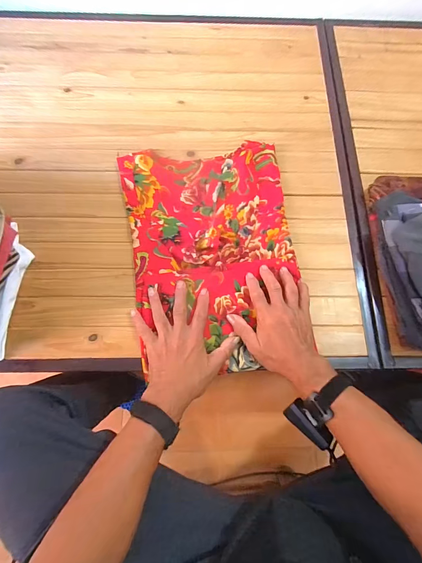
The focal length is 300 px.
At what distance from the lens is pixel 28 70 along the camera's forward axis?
0.650 m

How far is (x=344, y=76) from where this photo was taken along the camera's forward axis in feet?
2.147

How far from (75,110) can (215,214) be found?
1.257 feet

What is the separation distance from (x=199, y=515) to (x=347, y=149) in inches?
26.63

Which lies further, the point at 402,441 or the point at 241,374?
the point at 241,374

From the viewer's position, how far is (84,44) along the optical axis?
677 mm

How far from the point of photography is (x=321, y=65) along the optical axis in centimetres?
66.3

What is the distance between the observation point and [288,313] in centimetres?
45.9

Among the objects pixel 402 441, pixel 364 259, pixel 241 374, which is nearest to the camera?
pixel 402 441

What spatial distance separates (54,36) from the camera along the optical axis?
678 millimetres

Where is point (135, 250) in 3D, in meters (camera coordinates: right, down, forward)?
(-0.131, -0.053, 0.523)

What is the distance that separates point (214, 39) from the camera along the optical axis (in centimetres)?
68.3

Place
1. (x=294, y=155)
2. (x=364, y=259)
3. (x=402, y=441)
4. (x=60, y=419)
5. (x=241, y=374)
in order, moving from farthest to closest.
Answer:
(x=241, y=374)
(x=294, y=155)
(x=364, y=259)
(x=60, y=419)
(x=402, y=441)

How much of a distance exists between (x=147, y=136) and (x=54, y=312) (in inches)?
15.11

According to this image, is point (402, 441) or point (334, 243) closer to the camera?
point (402, 441)

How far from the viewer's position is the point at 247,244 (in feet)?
1.740

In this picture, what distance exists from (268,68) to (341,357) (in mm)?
617

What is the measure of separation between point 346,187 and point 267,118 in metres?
0.223

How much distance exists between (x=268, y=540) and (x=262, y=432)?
1.568ft

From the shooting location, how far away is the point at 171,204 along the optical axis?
54.5 cm

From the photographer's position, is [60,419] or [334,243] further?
[334,243]

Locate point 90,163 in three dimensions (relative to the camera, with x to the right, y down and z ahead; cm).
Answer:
(-23.7, -23.1, 59.2)

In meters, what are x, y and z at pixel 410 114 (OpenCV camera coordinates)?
(0.420, -0.353, 0.637)
